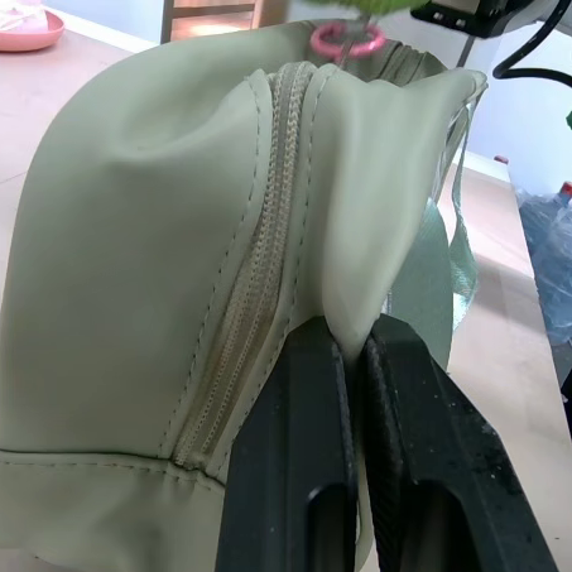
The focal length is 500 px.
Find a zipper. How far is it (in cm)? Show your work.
Position in the image: (246, 321)
Opposite edges: (204, 464), (305, 62)
Apparent span = √((305 − 204)² + (464 − 62)²) = 414 px
Physical span ≈ 8.6 cm
Depth = focal length × physical span / apparent span = 500 × 8.6 / 414 = 10.4 cm
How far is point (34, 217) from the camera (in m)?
0.096
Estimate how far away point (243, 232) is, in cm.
9.3
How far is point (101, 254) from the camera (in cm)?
9.5
